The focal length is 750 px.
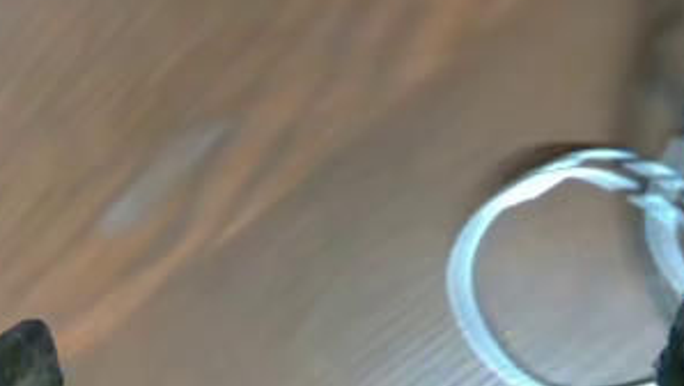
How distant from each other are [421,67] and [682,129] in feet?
0.35

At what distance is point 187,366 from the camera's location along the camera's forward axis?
0.37 m

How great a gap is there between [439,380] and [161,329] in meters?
0.14

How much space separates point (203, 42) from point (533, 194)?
0.17 m

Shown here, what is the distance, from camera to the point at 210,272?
35.8cm

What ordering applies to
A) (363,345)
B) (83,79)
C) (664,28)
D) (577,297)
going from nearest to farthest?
(664,28) < (577,297) < (363,345) < (83,79)

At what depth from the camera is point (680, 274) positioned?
0.30 meters

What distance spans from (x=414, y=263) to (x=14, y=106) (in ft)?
0.72

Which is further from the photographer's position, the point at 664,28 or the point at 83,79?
the point at 83,79

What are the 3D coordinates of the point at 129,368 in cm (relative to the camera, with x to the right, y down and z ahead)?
(-10.4, 8.6, 37.6)

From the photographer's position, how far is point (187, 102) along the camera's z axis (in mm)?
352

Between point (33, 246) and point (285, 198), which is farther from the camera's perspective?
point (33, 246)

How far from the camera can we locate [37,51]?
0.37 meters

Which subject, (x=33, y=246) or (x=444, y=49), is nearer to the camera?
(x=444, y=49)

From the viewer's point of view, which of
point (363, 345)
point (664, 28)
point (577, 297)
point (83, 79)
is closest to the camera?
point (664, 28)

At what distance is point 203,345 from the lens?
0.36 metres

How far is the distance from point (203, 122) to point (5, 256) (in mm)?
134

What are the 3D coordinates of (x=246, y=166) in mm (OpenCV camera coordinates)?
(-44, -13, 347)

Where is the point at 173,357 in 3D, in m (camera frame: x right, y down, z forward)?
(-0.081, 0.078, 0.369)

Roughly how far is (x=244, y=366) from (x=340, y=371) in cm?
4.7

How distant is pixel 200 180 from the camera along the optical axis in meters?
0.35

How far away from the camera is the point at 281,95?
13.30 inches

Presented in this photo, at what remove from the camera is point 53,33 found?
0.37m
